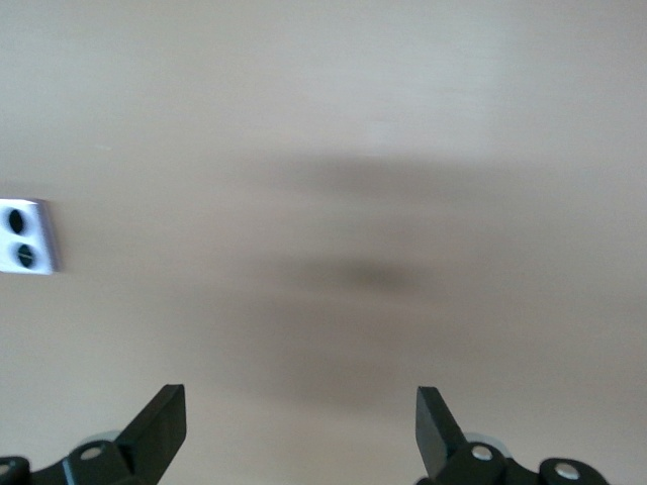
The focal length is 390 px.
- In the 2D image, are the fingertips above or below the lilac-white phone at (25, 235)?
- below
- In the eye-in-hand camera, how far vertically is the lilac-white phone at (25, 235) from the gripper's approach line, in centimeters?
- 5.1 centimeters up
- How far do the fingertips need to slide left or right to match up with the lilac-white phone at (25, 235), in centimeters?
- 32.4 centimeters to the left
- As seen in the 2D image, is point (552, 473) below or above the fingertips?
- below
